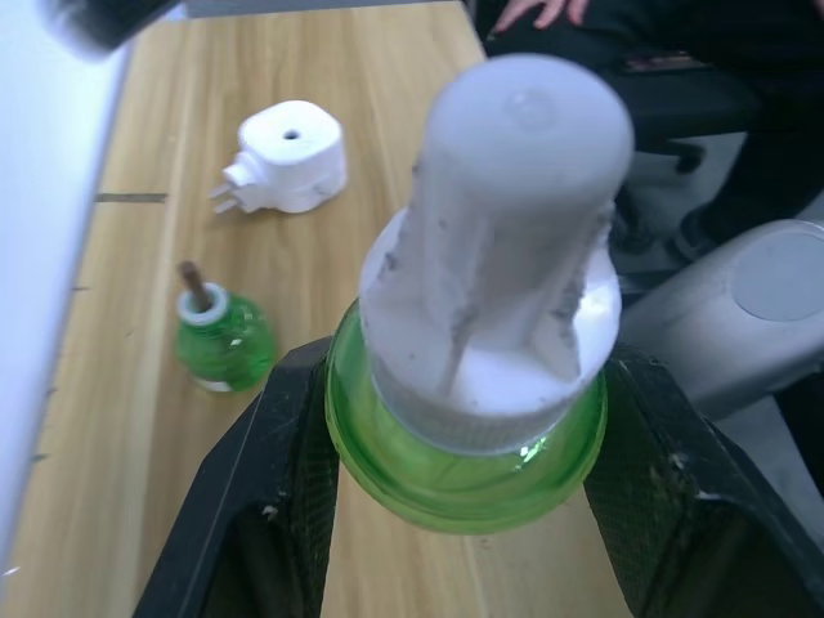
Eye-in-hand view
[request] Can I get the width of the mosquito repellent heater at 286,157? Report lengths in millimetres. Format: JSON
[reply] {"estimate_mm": 66}
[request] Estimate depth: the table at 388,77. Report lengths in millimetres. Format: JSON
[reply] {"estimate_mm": 420}
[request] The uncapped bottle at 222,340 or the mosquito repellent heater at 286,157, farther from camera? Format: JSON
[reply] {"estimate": "mosquito repellent heater"}
